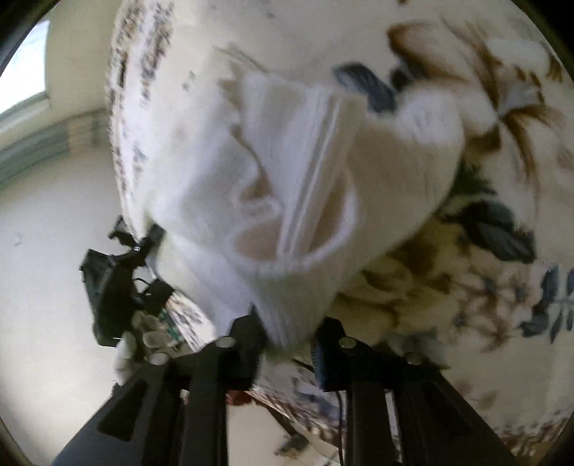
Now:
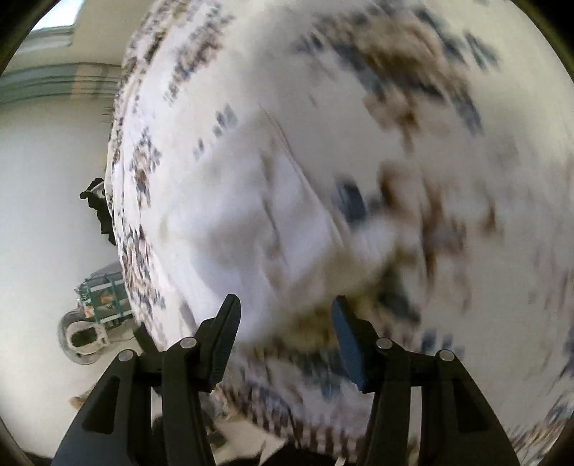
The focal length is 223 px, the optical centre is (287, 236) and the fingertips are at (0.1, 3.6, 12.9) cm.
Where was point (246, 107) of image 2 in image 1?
[201, 57]
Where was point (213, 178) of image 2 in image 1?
[181, 141]
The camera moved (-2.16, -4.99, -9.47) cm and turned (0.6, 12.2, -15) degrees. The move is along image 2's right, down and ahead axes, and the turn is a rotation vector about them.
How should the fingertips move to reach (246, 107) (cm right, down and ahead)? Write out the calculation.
Match in image 1: (201, 57)
Lens distortion: too large to triangulate
Depth ~ 24.7 cm
Right of the camera ~ -5.3 cm
Down from the camera ~ -16.5 cm
From the fingertips = (right, down, depth) - fingertips = (-5.3, -16.5, 24.7) - (0.1, 3.6, 12.9) = (-5.4, -20.1, 11.8) cm
Between the fingers? no
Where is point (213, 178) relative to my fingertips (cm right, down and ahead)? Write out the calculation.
Match in image 1: (181, 141)
Lens distortion: too large to triangulate
Depth ~ 29.9 cm
Right of the camera ~ -10.6 cm
Down from the camera ~ -8.3 cm
From the fingertips = (right, down, depth) - fingertips = (-10.6, -8.3, 29.9) - (0.1, 3.6, 12.9) = (-10.7, -11.9, 17.0) cm
Between the fingers? no
